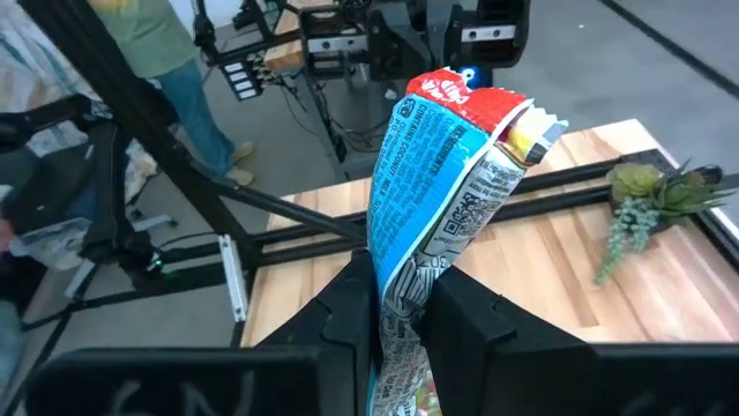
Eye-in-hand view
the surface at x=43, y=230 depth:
1.76 meters
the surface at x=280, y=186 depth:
2.27 meters
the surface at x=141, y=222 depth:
2.28 meters
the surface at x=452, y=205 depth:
0.07 meters
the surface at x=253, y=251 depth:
0.71 meters
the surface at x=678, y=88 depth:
1.92 meters
